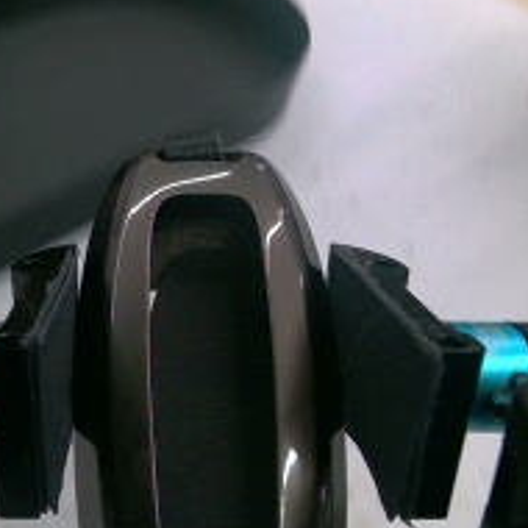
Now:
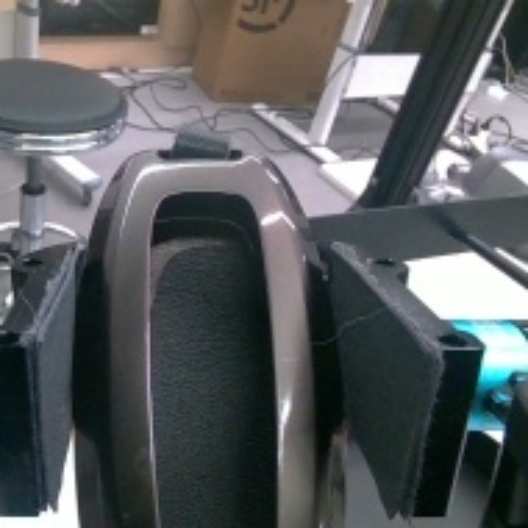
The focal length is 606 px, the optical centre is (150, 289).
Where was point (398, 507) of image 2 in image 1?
on the gripper
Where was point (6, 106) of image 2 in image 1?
out of view
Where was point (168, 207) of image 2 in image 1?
moved
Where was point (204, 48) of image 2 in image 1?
out of view
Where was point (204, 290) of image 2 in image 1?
moved
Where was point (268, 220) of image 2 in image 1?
moved
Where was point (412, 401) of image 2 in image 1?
on the gripper
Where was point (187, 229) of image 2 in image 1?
moved
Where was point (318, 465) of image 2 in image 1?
on the gripper
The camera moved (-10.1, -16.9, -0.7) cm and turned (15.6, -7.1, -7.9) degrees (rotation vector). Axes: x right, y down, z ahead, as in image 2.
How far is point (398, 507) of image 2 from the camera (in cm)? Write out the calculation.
Same point in image 1: it moves with the camera, so can't triangulate
Estimated depth ~ 8.1 cm
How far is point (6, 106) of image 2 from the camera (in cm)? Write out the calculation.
Same point in image 1: out of view, so can't triangulate
Estimated depth ~ 96.8 cm
